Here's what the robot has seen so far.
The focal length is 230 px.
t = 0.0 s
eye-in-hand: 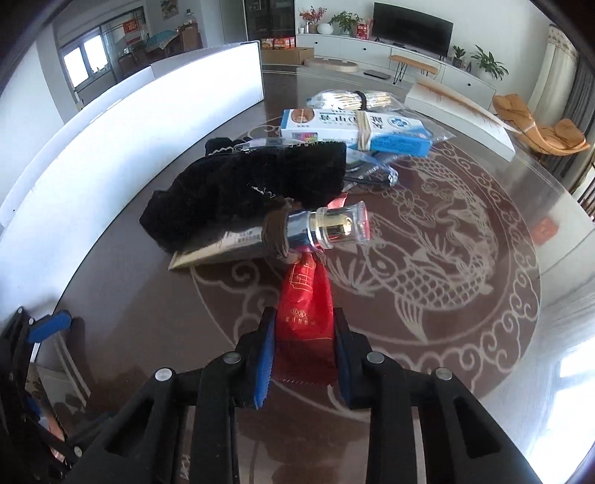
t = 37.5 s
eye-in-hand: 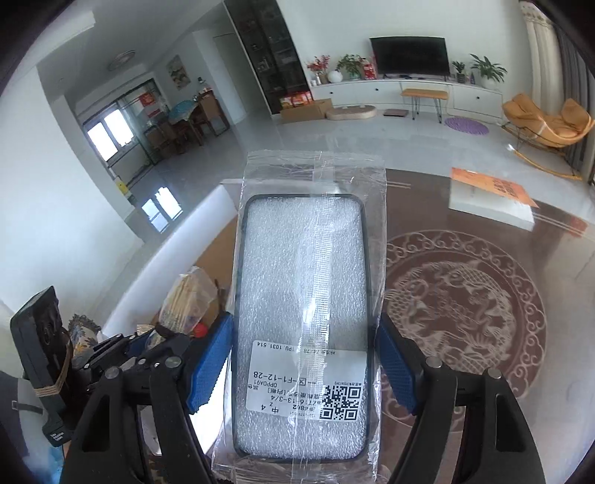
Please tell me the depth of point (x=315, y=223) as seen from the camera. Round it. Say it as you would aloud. thirteen centimetres
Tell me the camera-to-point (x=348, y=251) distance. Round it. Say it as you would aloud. twelve centimetres
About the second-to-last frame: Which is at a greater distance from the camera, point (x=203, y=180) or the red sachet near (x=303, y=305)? point (x=203, y=180)
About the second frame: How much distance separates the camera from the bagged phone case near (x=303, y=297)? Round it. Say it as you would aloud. twelve centimetres
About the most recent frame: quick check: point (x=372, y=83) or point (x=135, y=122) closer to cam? point (x=372, y=83)
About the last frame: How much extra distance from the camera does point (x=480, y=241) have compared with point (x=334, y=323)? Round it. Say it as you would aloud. twenty-one centimetres
